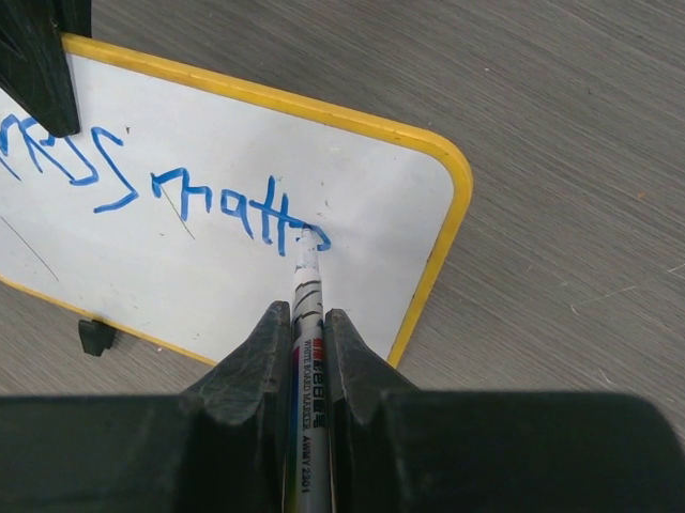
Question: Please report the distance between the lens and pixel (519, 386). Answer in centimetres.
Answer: 32.1 centimetres

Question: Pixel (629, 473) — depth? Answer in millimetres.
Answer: 33 millimetres

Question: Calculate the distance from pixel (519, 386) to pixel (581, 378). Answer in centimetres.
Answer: 4.1 centimetres

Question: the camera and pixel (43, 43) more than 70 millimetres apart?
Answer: yep

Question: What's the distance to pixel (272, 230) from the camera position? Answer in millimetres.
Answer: 200 millimetres

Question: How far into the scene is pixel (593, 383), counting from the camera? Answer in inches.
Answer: 12.5 inches

